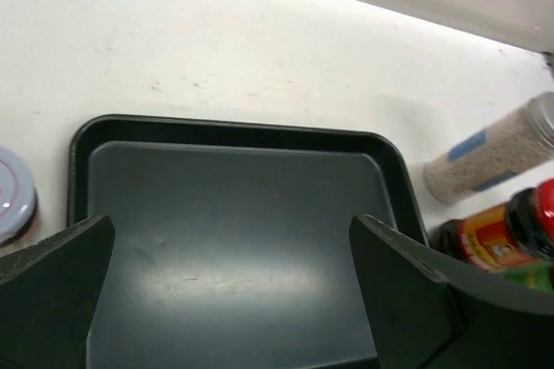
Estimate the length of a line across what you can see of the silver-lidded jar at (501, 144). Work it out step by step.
Actual size ~ 5.6 cm
Edge pixels: (492, 124), (516, 175)
Apparent size = sqrt((516 - 492)**2 + (175 - 124)**2) = 56 px
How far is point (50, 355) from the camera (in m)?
0.103
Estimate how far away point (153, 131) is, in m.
0.368
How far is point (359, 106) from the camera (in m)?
0.494
